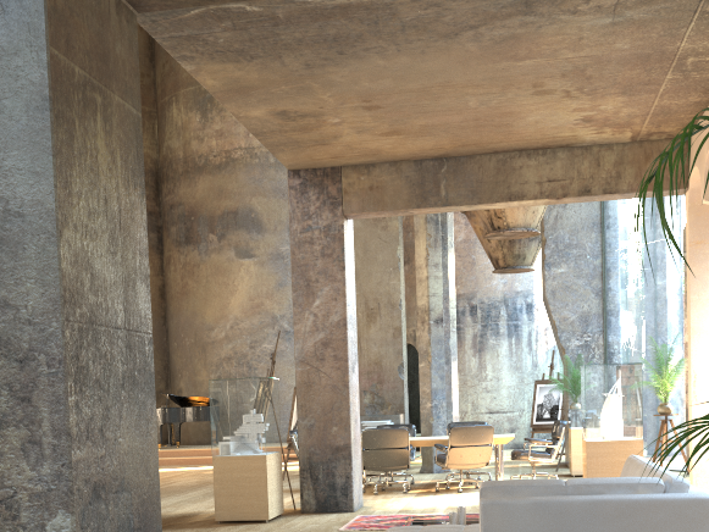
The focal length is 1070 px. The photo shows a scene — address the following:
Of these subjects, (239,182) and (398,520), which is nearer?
(398,520)

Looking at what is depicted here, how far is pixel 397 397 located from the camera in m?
18.9

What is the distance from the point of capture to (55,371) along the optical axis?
4.47m

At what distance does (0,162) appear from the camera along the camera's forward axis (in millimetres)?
4604

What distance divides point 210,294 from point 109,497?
2177 cm

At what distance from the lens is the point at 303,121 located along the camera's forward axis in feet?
34.0

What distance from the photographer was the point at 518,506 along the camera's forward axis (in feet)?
20.9

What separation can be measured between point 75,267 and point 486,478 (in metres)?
12.3

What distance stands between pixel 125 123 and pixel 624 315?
3987 centimetres

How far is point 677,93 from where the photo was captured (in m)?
10.1

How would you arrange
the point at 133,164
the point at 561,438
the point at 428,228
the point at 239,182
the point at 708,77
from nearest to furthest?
the point at 133,164
the point at 708,77
the point at 561,438
the point at 428,228
the point at 239,182

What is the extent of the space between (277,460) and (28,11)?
25.2 feet

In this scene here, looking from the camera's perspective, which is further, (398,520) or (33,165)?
(398,520)

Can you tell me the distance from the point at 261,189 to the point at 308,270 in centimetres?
1444

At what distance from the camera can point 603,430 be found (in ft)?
94.7

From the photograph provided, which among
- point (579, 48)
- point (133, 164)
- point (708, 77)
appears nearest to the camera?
point (133, 164)

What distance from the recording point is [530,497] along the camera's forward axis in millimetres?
6425

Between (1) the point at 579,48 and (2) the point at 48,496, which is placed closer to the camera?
(2) the point at 48,496

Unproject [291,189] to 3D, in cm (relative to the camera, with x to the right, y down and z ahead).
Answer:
(-71, -83, 1237)

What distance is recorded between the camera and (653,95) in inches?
399

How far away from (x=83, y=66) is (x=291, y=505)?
8774 mm

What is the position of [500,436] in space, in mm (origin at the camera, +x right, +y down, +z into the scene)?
(2009, 2306, 14605)

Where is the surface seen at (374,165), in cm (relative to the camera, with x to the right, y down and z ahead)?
(21, -107, 1226)
